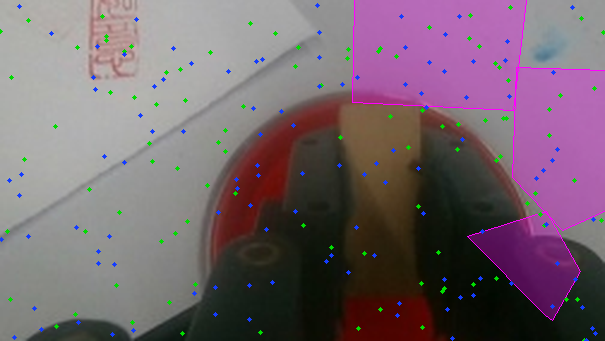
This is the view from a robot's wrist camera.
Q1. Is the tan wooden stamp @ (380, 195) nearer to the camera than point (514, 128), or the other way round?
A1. the tan wooden stamp @ (380, 195)

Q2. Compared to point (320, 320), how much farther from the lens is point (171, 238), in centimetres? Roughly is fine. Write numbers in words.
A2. five centimetres

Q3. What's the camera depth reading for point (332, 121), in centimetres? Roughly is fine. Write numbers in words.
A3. thirteen centimetres

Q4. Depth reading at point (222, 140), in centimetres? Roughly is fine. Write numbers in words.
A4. fourteen centimetres

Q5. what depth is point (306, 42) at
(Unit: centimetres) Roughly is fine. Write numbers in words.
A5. fifteen centimetres

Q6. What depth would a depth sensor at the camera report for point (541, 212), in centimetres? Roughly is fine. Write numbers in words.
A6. fourteen centimetres

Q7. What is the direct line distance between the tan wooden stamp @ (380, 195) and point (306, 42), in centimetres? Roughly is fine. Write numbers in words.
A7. seven centimetres

